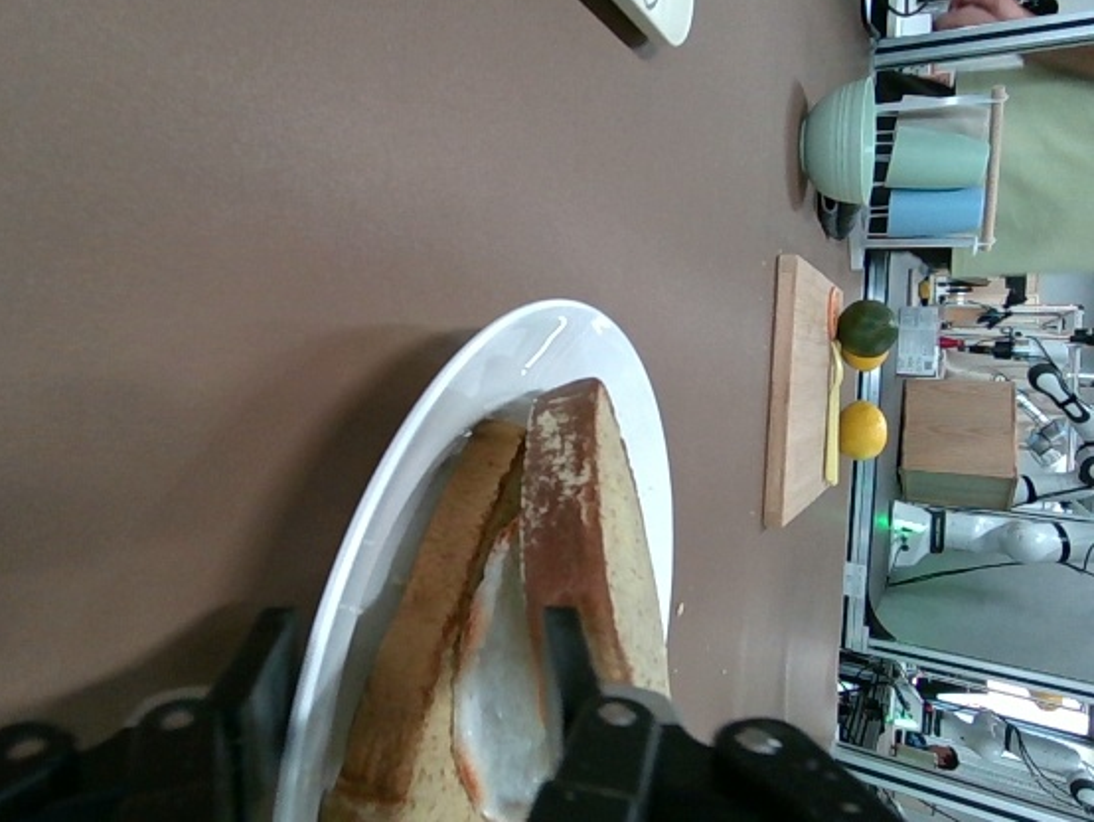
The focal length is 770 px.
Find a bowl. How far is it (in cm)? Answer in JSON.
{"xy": [838, 131], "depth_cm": 70.6}
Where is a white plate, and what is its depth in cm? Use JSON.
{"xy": [544, 346], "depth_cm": 22.5}
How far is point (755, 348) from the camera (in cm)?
60.1
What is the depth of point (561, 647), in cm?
13.9
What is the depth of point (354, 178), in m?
0.191
